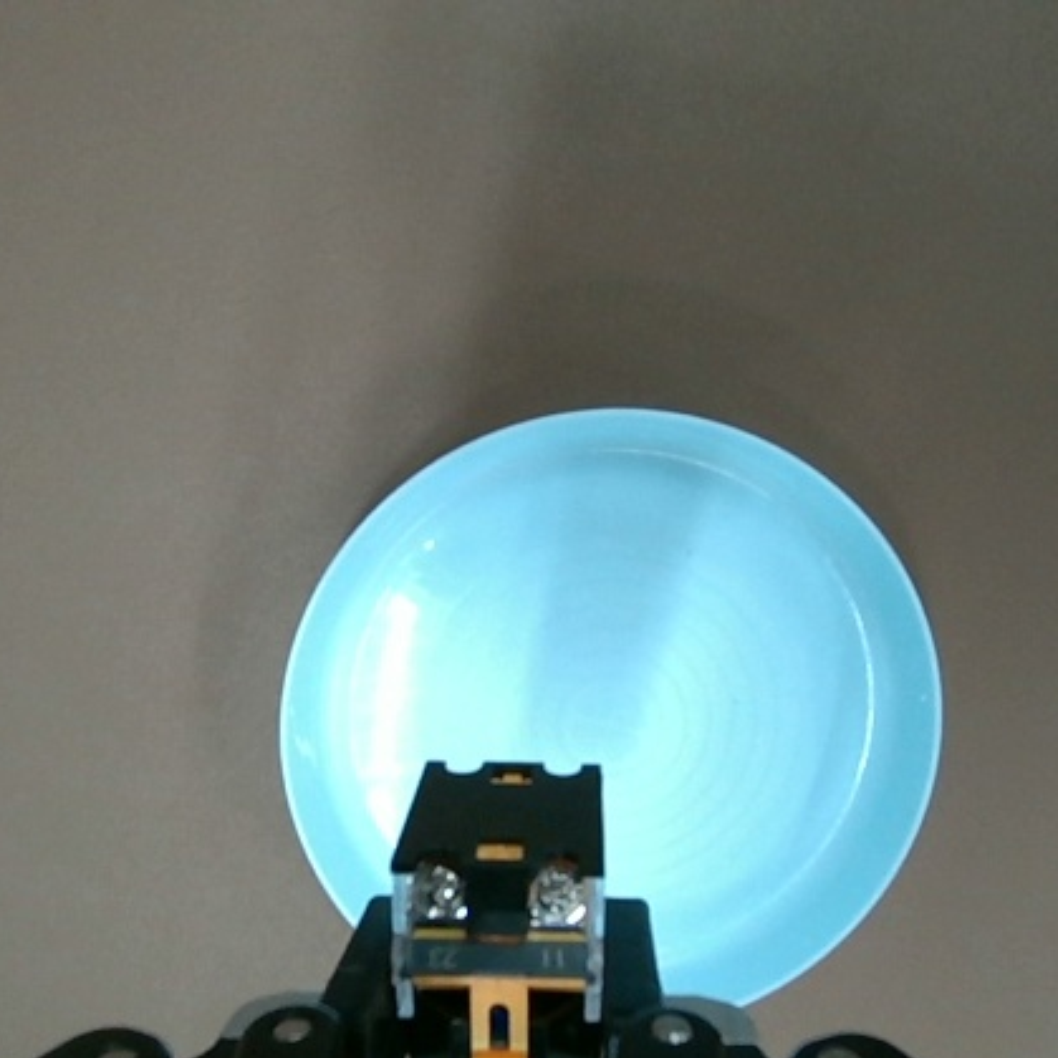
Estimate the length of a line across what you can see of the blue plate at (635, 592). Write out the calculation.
Physical size ≈ 18.0 cm
Edge pixels: (303, 619), (936, 761)
Size in the image = sqrt((936 - 303)^2 + (761 - 619)^2) = 649 px
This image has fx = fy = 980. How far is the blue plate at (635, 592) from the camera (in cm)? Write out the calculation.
Distance = focal length * physical size / size in the image = 980 * 18.0 / 649 = 27.2 cm
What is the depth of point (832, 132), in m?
0.26
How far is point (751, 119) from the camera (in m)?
0.25
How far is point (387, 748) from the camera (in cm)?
28.0
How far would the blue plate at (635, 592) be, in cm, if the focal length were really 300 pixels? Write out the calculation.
Distance = focal length * physical size / size in the image = 300 * 18.0 / 649 = 8.3 cm
